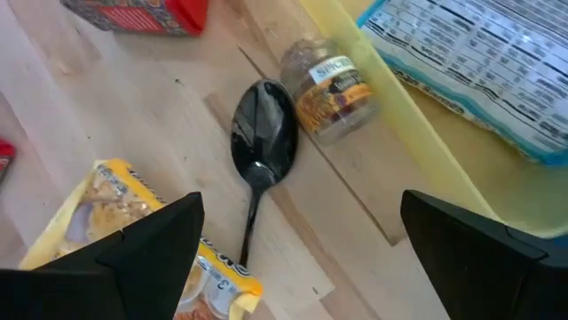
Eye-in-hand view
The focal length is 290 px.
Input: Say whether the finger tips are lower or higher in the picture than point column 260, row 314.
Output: In the picture, the finger tips appear higher than point column 260, row 314.
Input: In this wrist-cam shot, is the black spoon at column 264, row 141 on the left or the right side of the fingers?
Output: The black spoon at column 264, row 141? left.
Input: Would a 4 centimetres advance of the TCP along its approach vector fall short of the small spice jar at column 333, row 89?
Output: yes
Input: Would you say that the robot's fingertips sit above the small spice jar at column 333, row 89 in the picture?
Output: No.
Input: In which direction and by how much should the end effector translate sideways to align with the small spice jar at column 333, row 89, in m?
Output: 0.016 metres right or so.
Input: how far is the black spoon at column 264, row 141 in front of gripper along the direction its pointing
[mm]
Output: About 72 millimetres along the axis.
